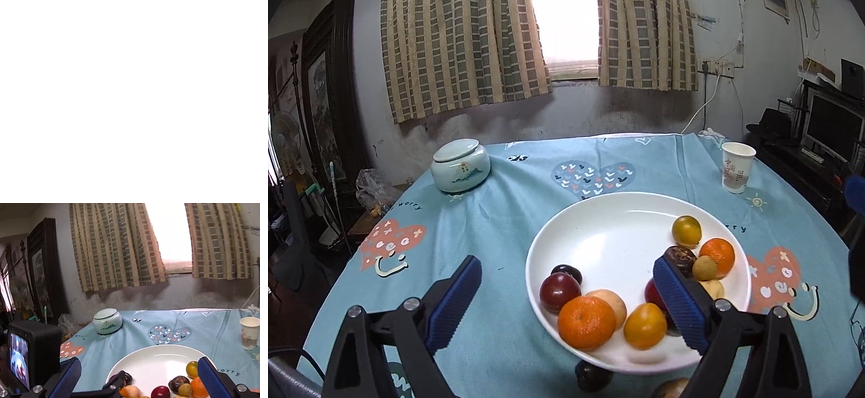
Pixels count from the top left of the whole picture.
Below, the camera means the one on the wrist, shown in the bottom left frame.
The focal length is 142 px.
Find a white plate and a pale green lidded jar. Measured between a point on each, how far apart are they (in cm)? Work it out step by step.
White plate: pixel (158, 361), depth ≈ 38.2 cm
Pale green lidded jar: pixel (107, 322), depth ≈ 59.2 cm
Difference across the image ≈ 21.7 cm
Depth difference = 59.2 - 38.2 = 21.0 cm
Total distance = sqrt(difference across the image^2 + depth difference^2) = sqrt(21.7^2 + 21.0^2) = 30.2 cm
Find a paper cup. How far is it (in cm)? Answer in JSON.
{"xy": [249, 333], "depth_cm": 30.7}
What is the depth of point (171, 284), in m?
1.11
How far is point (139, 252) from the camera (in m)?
1.00
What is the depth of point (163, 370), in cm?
34.9
